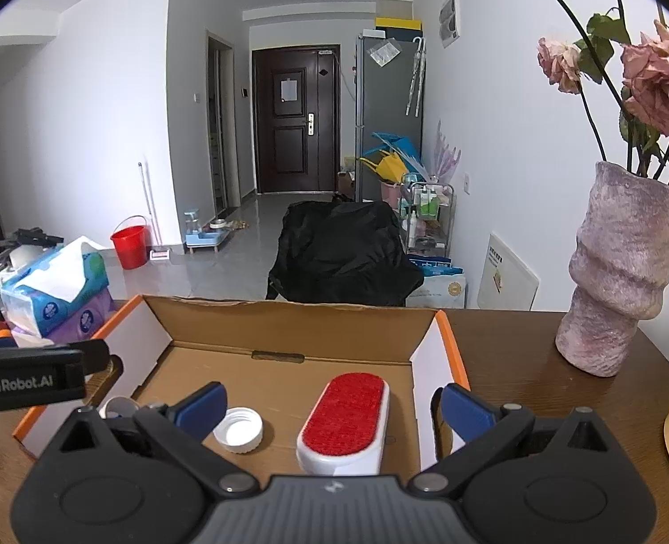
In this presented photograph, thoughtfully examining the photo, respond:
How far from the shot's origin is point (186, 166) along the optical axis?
2.584 metres

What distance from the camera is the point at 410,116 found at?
8.330ft

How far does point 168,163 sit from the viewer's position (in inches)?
90.44

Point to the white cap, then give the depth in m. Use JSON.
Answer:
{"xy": [238, 431], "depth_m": 0.238}

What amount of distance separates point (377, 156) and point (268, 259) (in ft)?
3.850

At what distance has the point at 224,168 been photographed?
11.683 ft

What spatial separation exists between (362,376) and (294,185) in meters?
4.502

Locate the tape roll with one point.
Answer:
(118, 407)

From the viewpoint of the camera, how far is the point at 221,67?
10.629 ft

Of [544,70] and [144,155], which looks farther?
[144,155]

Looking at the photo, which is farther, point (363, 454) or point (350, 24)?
point (350, 24)

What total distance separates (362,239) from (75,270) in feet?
3.836

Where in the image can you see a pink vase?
[623,270]

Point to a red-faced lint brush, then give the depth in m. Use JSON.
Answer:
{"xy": [345, 420], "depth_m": 0.208}

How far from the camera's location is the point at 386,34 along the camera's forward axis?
7.496 feet

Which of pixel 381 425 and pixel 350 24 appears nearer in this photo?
pixel 381 425

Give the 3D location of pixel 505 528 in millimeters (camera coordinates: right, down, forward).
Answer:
(28, 40, 36)

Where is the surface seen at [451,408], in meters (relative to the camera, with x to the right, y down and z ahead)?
(0.047, 0.054, 0.119)

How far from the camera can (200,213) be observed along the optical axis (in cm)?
297.0

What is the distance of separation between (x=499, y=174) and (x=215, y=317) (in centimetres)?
124.4

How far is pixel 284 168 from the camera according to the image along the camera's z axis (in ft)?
14.603
